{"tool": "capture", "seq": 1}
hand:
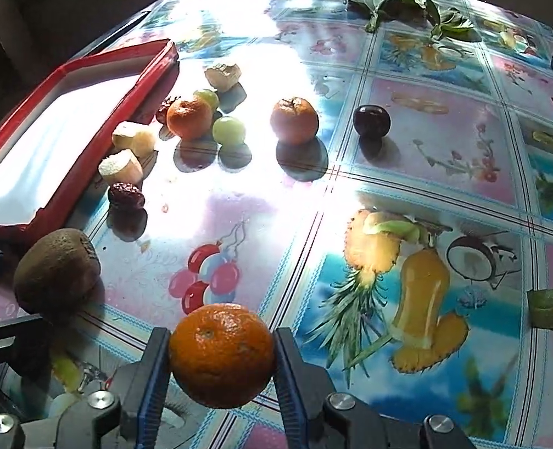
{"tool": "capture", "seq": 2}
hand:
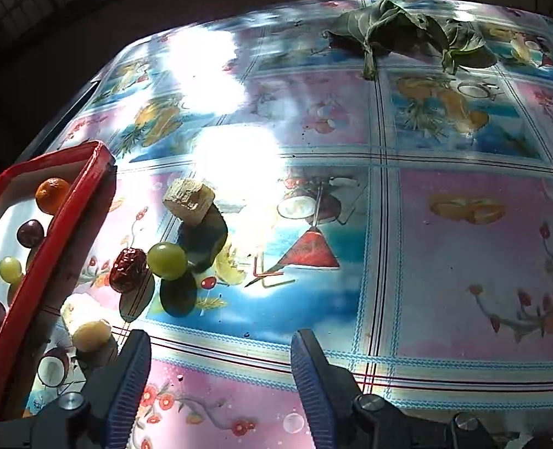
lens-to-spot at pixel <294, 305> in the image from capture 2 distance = 17.3 cm
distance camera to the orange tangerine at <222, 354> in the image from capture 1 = 9.5 cm
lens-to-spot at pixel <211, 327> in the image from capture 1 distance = 10.0 cm
